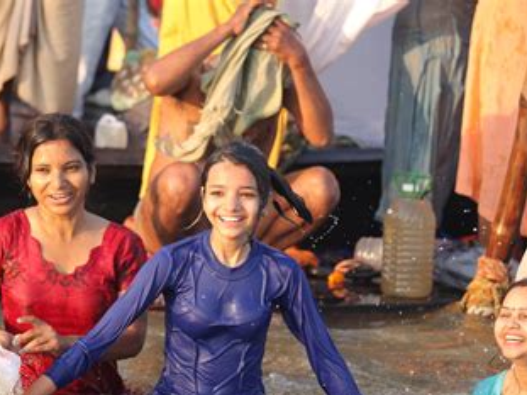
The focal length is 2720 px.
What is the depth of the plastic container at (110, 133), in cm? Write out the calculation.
Edges: (110, 113), (110, 149)
Physical size ≈ 20.0 cm
Apparent size = 149 − 113 = 36 px
Depth = focal length × physical size / apparent size = 2720 × 20.0 / 36 = 1511.1 cm
